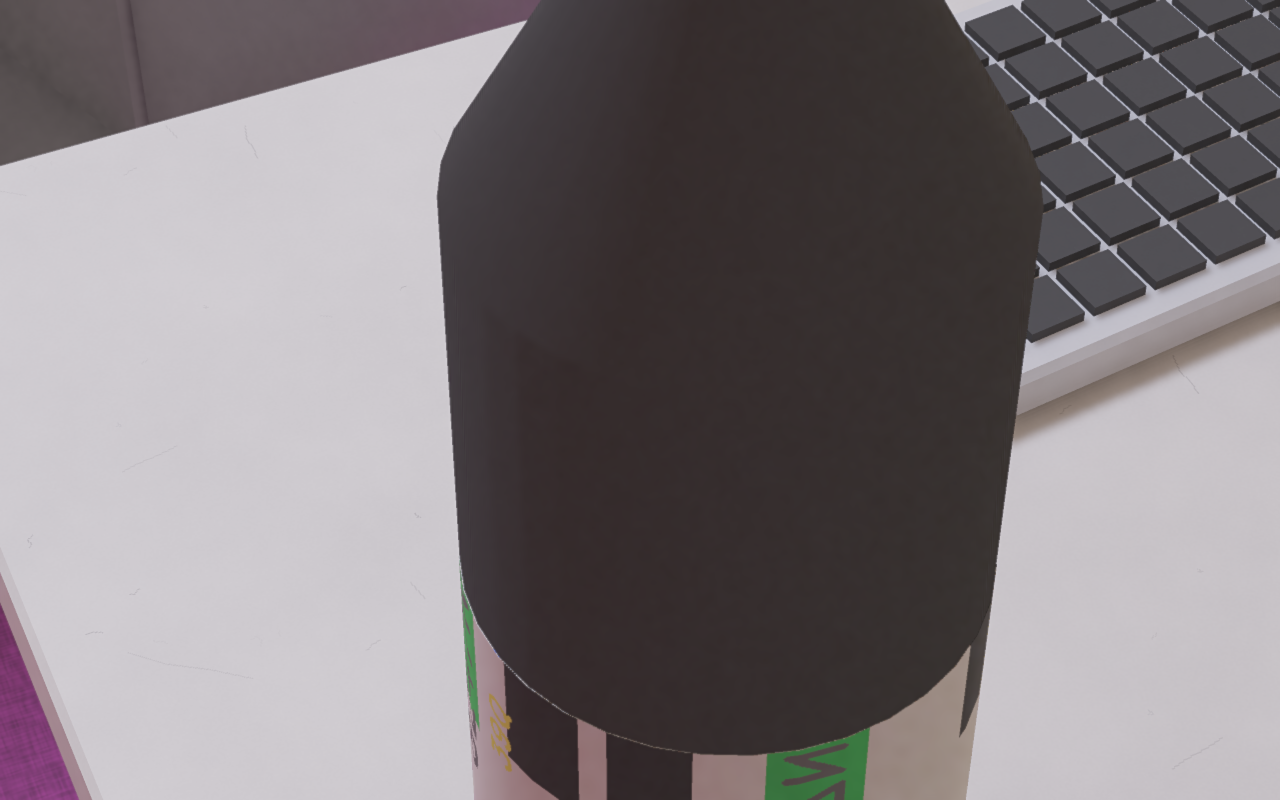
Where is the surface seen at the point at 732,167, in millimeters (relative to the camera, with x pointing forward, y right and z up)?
(382, 12, 31)

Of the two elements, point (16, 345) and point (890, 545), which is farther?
point (16, 345)

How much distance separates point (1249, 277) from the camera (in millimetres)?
731

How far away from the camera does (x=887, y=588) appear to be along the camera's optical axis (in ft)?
1.402

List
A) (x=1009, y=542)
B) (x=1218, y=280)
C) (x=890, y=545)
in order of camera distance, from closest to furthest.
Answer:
1. (x=890, y=545)
2. (x=1009, y=542)
3. (x=1218, y=280)

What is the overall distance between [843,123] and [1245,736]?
1.000ft

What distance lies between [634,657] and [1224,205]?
358 mm

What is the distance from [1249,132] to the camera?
76.7 centimetres

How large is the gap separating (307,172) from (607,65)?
1.329 feet

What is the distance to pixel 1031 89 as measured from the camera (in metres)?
0.782

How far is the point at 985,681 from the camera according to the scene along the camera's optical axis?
656 mm

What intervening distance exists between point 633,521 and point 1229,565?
30.3cm

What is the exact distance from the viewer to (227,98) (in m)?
1.598

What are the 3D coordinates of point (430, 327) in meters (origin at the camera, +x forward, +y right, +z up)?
(0.738, -0.053, 0.018)

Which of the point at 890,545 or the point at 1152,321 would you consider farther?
the point at 1152,321

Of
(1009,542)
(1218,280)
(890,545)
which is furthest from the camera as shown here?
(1218,280)

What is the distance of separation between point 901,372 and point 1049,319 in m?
0.328

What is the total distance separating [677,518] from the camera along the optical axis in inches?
16.11

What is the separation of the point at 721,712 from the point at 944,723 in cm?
4.7

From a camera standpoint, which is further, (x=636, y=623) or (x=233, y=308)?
(x=233, y=308)

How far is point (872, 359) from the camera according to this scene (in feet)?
1.287

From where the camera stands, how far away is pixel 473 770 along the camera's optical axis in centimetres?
50.9

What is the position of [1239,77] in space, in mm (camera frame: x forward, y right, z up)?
(783, 162, 87)
